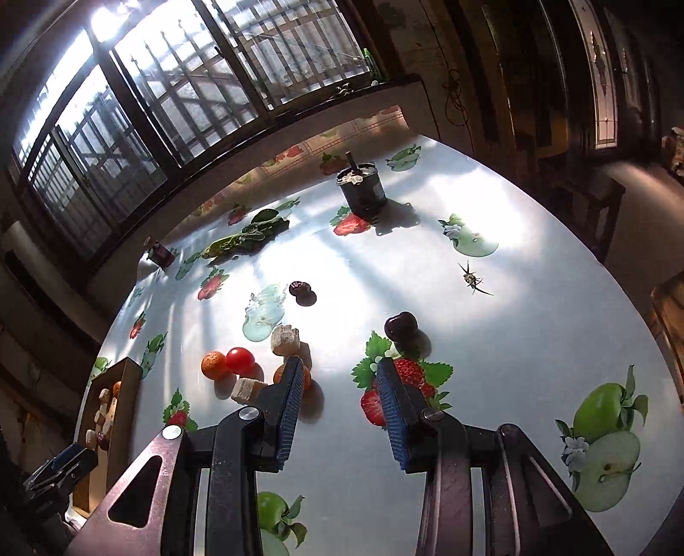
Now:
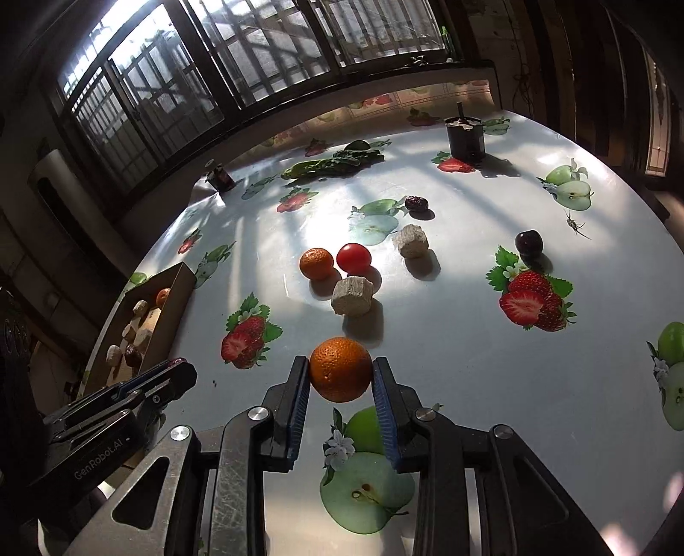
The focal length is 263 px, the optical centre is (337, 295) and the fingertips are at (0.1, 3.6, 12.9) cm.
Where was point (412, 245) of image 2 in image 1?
[281, 348]
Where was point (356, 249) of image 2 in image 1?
[241, 353]
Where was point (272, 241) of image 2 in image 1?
[192, 334]
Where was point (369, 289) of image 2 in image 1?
[257, 390]
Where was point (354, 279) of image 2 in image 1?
[245, 381]
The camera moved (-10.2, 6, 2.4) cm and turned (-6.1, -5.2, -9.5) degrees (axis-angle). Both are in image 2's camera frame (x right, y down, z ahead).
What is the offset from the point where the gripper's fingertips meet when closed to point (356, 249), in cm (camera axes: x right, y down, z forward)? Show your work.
Match in image 1: (241, 353)
Lens distortion: too large to triangulate
Depth ≈ 23.8 cm
Right of the camera = (x - centre x) · depth / focal length = (356 - 337) · 23.8 / 263 = 1.7 cm
Down from the camera = (y - centre y) · depth / focal length = (249 - 295) · 23.8 / 263 = -4.2 cm
From the fingertips = (right, down, depth) - fingertips = (1.7, -4.2, 23.8) - (0.1, 3.6, 12.9) = (1.6, -7.8, 10.9) cm
Would closing now pinch that exact spot? no
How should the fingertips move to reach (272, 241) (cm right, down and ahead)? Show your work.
Match in image 1: (192, 334)
Lens distortion: too large to triangulate
Depth ≈ 34.7 cm
Right of the camera ≈ -8.9 cm
Down from the camera ≈ -7.3 cm
From the fingertips = (right, down, depth) - fingertips = (-8.9, -7.3, 34.7) - (0.1, 3.6, 12.9) = (-9.0, -10.9, 21.8) cm
Would closing now pinch that exact spot? no
